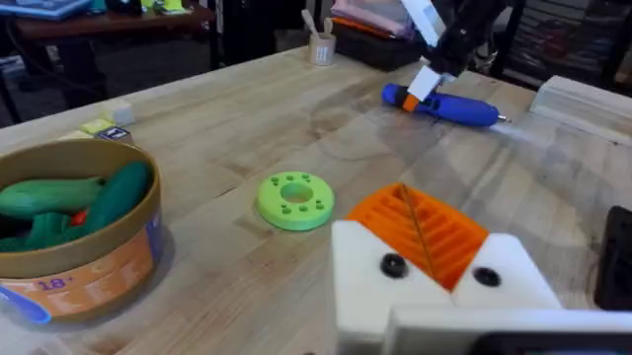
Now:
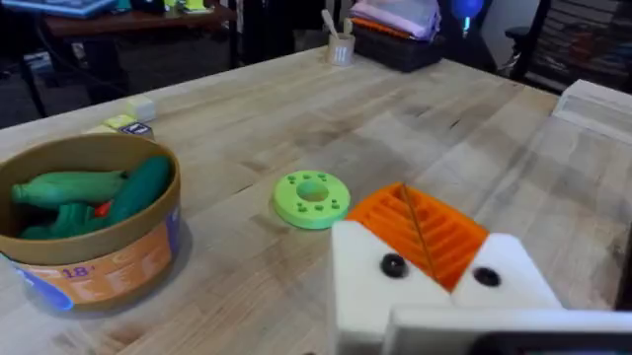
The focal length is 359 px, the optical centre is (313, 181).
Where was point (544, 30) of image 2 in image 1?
[520, 27]
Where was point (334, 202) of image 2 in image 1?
[318, 203]
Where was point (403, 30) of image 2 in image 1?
[383, 29]
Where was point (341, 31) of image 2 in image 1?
[321, 30]
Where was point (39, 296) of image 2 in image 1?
[14, 310]
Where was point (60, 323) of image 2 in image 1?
[37, 337]
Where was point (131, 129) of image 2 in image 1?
[109, 134]
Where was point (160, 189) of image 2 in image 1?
[139, 195]
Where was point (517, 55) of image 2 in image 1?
[495, 52]
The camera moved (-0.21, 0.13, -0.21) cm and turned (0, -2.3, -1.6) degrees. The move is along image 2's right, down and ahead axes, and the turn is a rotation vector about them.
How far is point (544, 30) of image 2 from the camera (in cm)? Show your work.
In image 1: (520, 27)
Lens distortion: small
Without the rotation = (520, 27) rotated by (0, 2.3, 1.6) degrees = (544, 29)
Disparity in y = 29 - 30 = -1 px, too small to triangulate
Estimated depth ~ 157.7 cm
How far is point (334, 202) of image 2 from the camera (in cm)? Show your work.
In image 1: (318, 203)
Lens distortion: small
Without the rotation = (318, 203) rotated by (0, 2.3, 1.6) degrees = (332, 203)
Disparity in x = 332 - 334 = -2 px, too small to triangulate
Estimated depth ~ 40.9 cm
